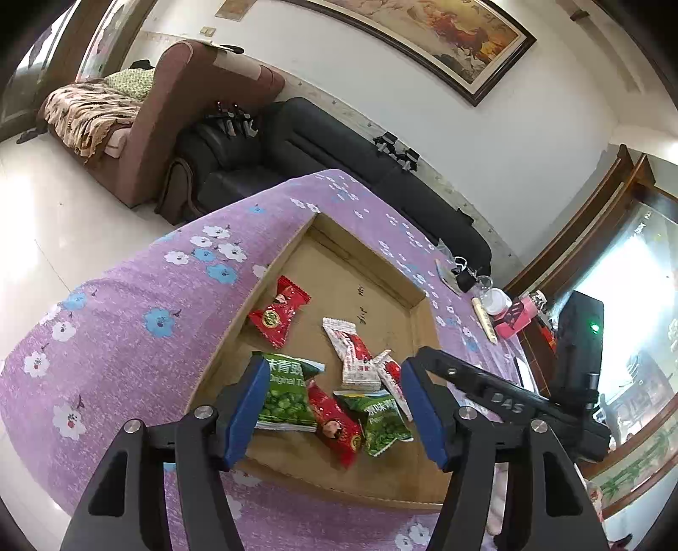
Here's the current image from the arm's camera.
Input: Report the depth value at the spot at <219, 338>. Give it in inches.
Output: The spot at <219, 338> sits about 7 inches away.
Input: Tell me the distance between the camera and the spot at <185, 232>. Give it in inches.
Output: It's roughly 8 inches from the lens.
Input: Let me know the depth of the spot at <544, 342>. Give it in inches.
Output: Estimated at 42 inches.
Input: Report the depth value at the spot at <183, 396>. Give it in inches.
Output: Estimated at 5 inches.
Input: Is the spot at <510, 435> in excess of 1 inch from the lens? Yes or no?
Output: Yes.
